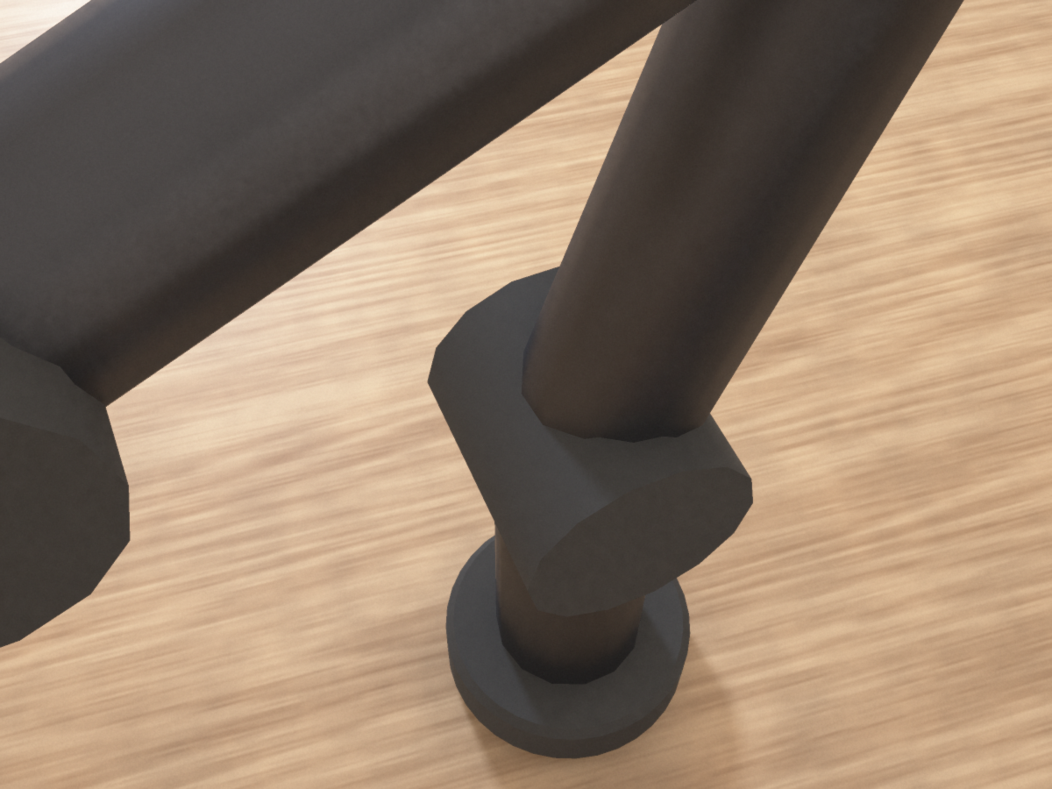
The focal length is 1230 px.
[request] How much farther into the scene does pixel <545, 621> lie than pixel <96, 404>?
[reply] 281 millimetres
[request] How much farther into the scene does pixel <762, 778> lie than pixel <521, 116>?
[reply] 340 millimetres
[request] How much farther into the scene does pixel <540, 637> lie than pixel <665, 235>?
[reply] 193 millimetres
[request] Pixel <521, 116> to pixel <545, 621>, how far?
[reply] 322 millimetres
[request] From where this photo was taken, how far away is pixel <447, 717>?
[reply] 624 millimetres
